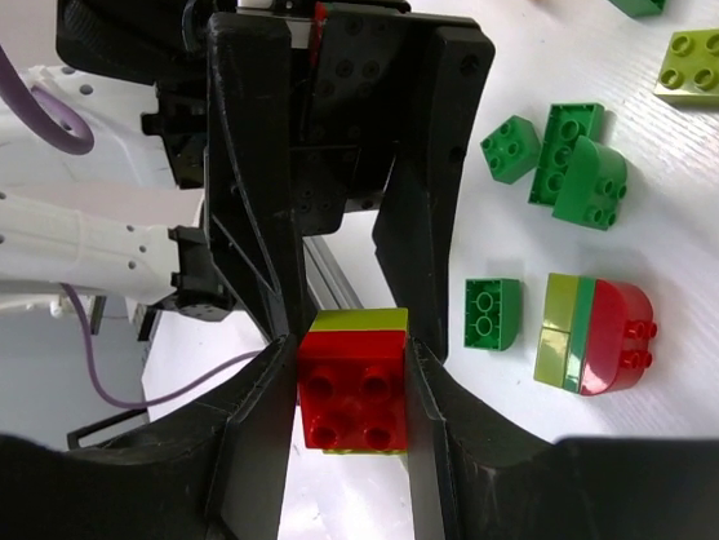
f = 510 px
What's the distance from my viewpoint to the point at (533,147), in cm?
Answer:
32.5 centimetres.
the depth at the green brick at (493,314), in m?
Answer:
0.335 metres.
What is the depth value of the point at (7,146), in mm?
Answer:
272 millimetres.
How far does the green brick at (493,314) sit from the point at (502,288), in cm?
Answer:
2.0 centimetres.
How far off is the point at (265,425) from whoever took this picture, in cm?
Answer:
9.8 centimetres.
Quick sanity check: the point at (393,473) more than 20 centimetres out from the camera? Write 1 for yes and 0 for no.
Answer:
1
